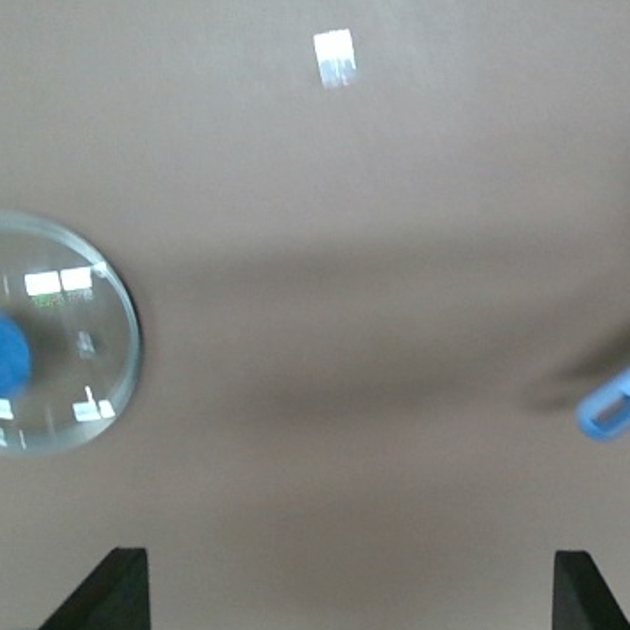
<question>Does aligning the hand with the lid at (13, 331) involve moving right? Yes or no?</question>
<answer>No</answer>
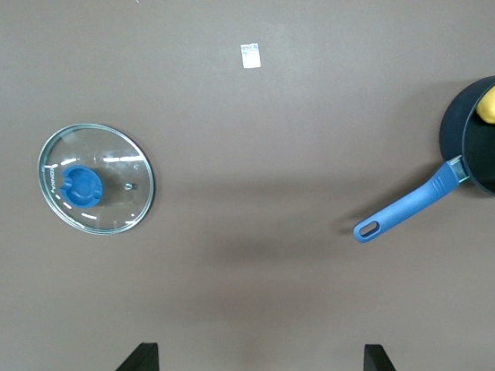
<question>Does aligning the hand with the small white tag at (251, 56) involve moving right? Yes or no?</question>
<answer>No</answer>
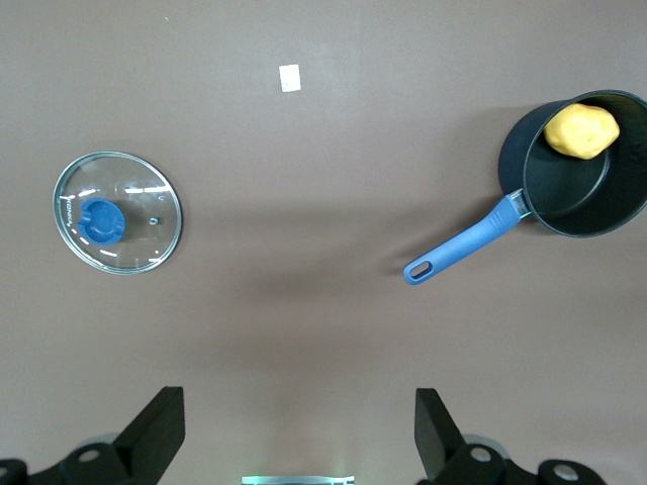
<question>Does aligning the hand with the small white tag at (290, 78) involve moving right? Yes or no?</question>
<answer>No</answer>
